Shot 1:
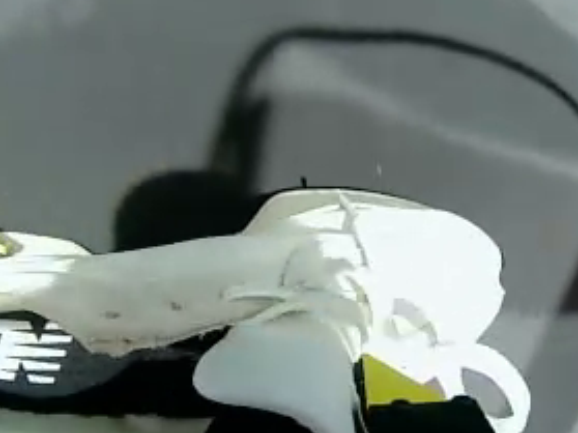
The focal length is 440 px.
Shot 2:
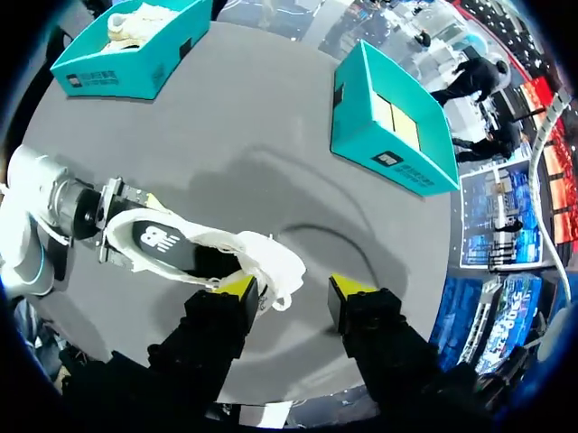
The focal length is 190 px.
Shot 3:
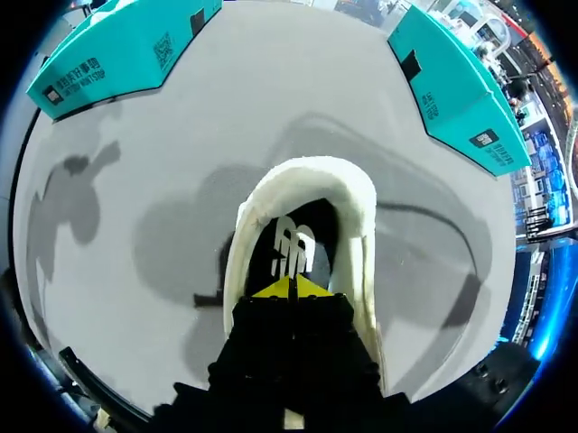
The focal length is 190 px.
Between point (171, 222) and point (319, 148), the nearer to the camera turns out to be point (171, 222).
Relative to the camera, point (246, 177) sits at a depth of 17.5cm.
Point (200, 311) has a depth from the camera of 14.7cm.
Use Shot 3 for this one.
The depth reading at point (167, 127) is 16.6cm.
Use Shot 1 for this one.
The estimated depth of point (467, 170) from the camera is 25.1cm.
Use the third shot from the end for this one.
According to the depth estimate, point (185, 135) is 21.1cm from the camera.
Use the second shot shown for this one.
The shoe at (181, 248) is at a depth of 24.3cm.
